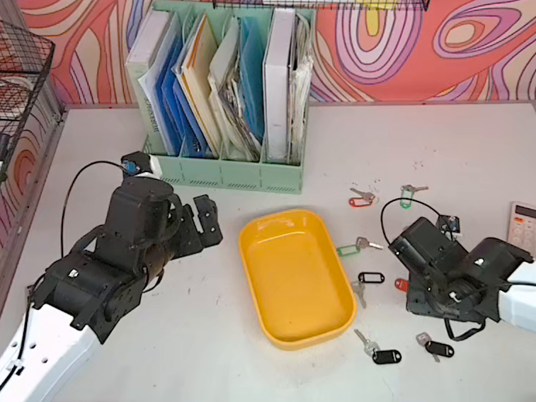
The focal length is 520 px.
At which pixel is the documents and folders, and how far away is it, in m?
(212, 88), 0.947 m
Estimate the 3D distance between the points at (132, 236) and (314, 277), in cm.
48.3
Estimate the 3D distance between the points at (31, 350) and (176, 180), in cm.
62.6
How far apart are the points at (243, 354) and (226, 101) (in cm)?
44.3
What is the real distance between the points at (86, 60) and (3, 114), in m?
0.365
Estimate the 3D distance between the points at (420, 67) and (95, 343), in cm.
94.1
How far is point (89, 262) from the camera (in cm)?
52.4
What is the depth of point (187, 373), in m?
0.857
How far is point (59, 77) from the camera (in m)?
1.201
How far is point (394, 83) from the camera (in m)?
1.227
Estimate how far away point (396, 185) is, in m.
1.076
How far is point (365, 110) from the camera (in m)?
1.263
